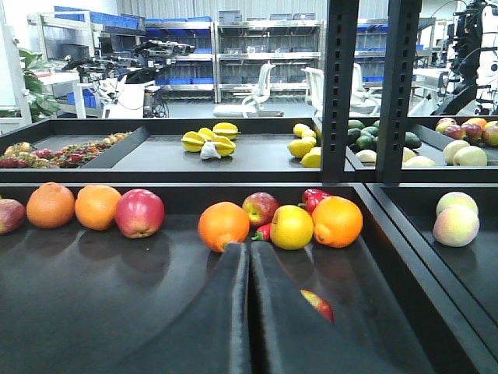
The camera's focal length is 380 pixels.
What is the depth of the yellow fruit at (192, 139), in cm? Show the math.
Physical span ≈ 7.4 cm
Endpoints: (187, 150), (197, 132)
Span in pixels = √((197 − 187)² + (150 − 132)²) = 21 px
Depth = focal length × physical span / span in pixels = 380 × 7.4 / 21 = 133.9 cm
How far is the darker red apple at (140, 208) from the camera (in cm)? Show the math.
Physical span ≈ 9.5 cm
Endpoints: (140, 188), (140, 237)
Span in pixels = 237 − 188 = 49 px
Depth = focal length × physical span / span in pixels = 380 × 9.5 / 49 = 73.7 cm
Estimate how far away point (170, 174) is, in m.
0.97
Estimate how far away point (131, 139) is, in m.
1.46
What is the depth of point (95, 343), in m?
0.50
